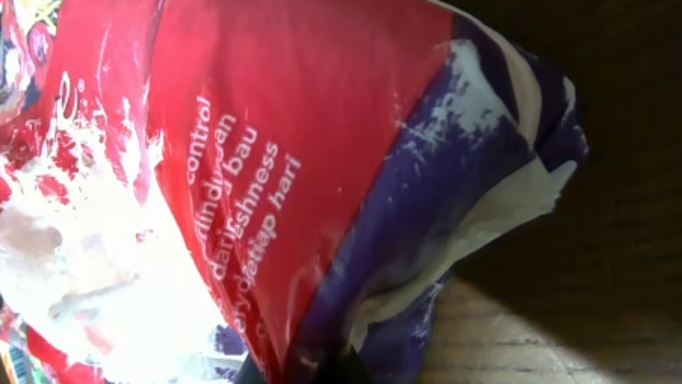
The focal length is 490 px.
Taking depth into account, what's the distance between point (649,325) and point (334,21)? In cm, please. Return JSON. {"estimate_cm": 7.3}
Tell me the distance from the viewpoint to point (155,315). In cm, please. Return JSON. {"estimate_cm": 9.9}
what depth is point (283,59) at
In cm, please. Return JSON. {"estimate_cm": 6.8}
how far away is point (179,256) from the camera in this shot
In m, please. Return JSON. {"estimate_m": 0.093}
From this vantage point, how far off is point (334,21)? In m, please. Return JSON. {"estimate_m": 0.068}
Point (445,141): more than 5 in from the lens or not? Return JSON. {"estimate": false}
